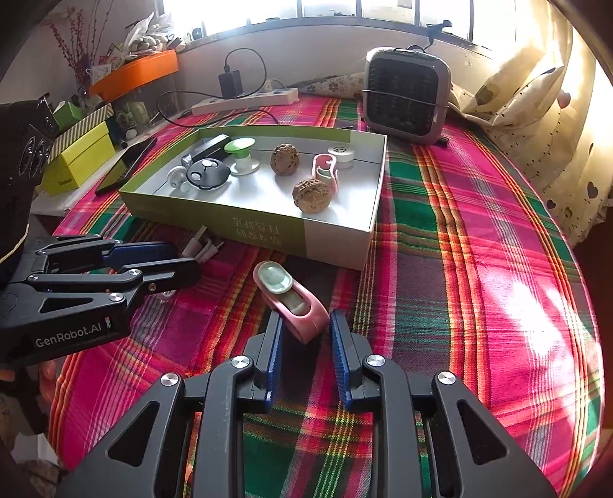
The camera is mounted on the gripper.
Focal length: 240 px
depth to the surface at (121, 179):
10.2 inches
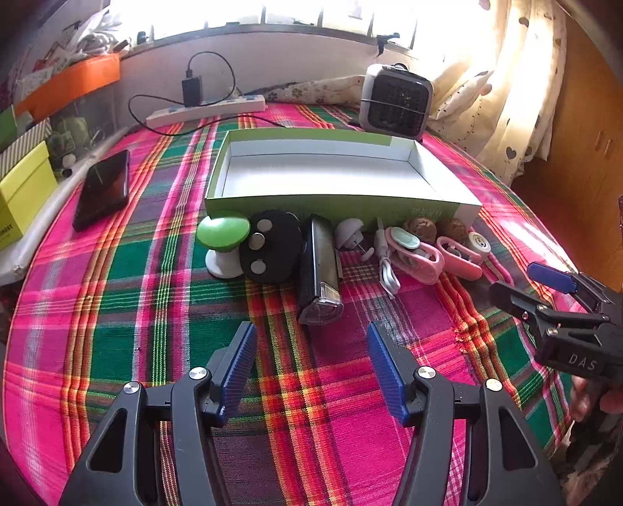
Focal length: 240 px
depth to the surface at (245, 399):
4.0 inches
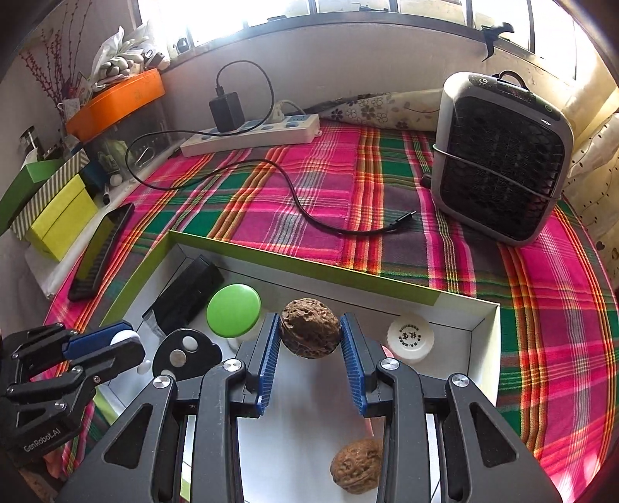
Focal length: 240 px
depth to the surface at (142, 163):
16.3 inches
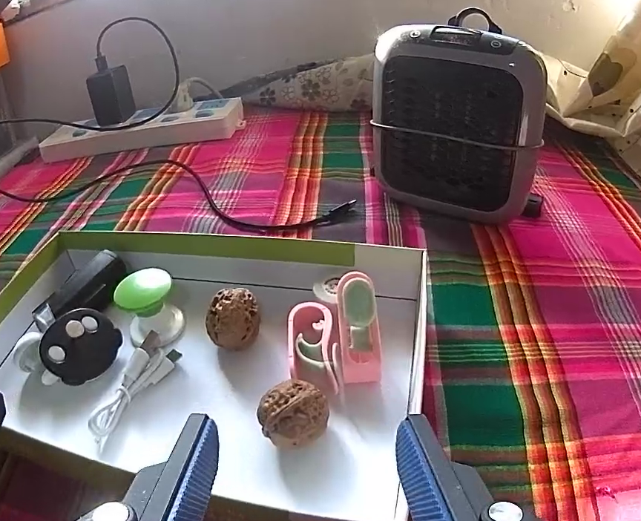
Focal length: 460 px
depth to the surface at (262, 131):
19.1 inches
